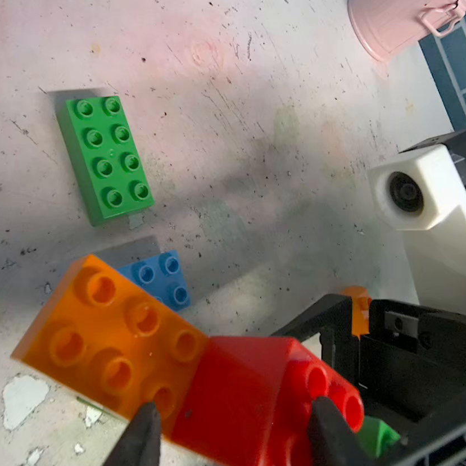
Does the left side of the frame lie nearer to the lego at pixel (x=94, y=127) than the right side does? yes
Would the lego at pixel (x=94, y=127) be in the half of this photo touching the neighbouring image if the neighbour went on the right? no
